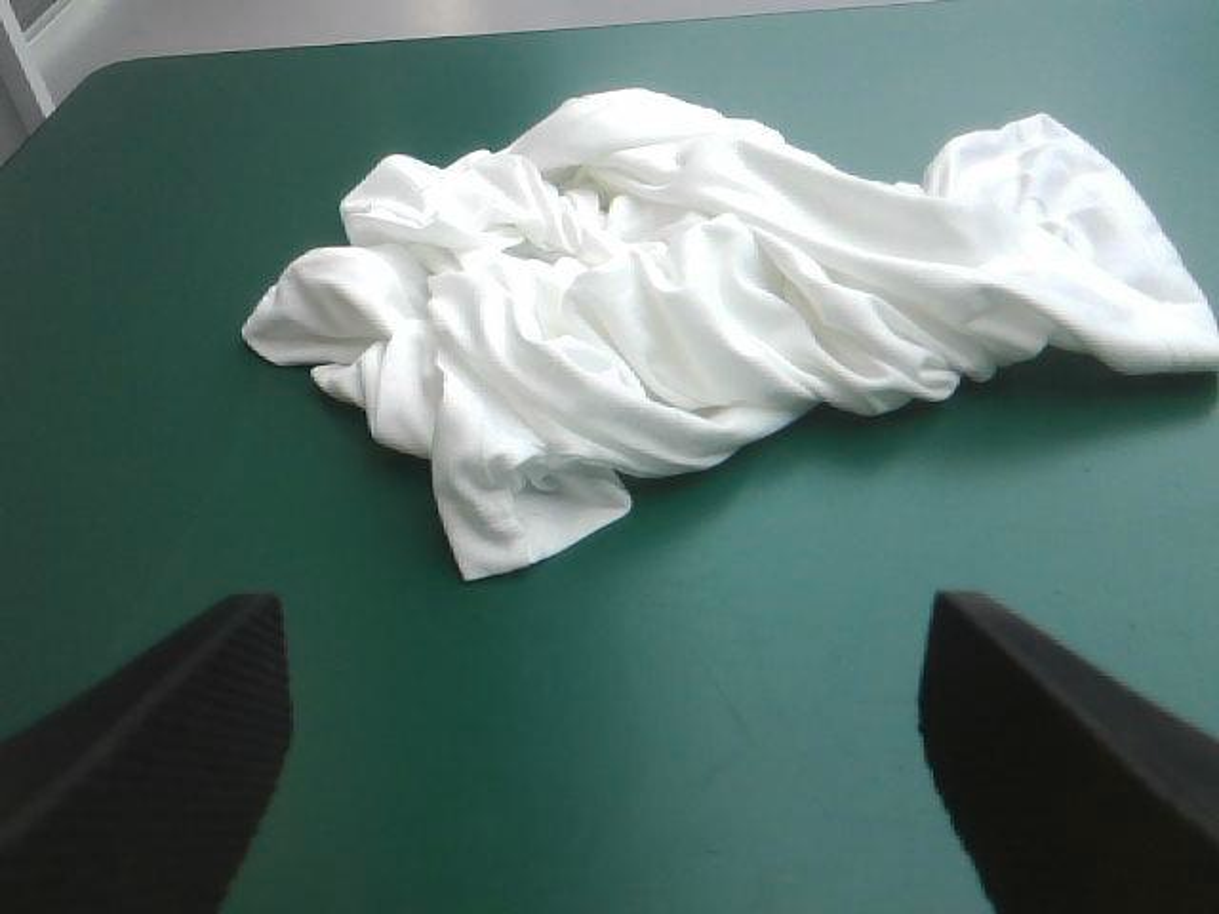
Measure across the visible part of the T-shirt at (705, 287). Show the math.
Actual size ≈ 35.4 cm
Edge pixels: (330, 395), (1118, 170)
Size in pixels = √((1118 - 330)² + (395 - 170)²) = 819 px
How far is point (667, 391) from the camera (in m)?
0.324
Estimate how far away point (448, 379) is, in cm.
30.7
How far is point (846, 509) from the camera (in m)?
0.303
